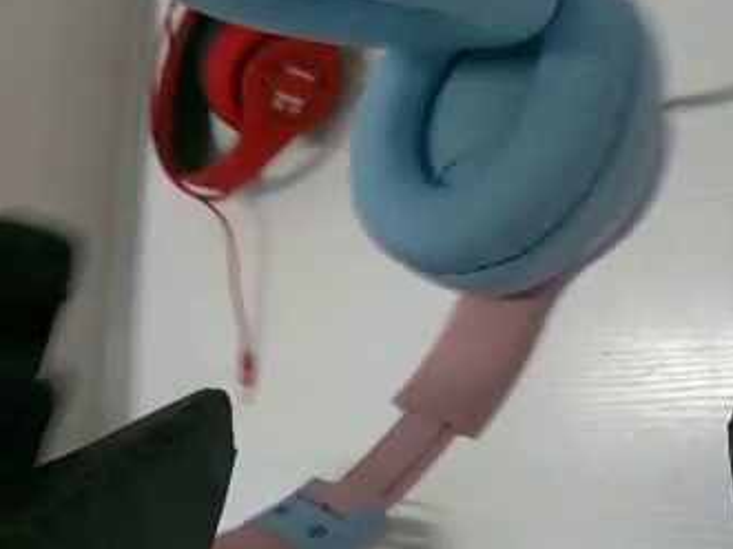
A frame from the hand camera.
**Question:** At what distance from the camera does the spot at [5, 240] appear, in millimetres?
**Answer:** 132 mm, roughly.

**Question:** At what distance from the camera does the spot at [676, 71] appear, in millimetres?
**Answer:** 416 mm, roughly.

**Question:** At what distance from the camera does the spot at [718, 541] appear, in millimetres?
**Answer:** 371 mm, roughly.

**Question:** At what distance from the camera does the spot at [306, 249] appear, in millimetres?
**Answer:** 596 mm, roughly.

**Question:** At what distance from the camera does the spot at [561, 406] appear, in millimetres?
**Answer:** 439 mm, roughly.

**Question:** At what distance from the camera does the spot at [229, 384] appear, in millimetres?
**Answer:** 640 mm, roughly.

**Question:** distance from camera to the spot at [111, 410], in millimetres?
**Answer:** I'd estimate 758 mm.

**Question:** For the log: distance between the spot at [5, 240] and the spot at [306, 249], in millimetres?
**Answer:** 464 mm or so.

